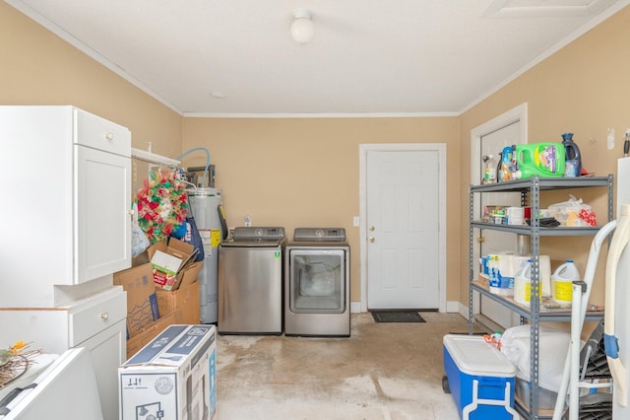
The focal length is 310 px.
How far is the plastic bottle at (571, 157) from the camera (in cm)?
175.2
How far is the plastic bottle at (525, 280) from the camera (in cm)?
177.2
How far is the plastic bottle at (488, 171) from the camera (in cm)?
215.4
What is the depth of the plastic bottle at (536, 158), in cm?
173.8
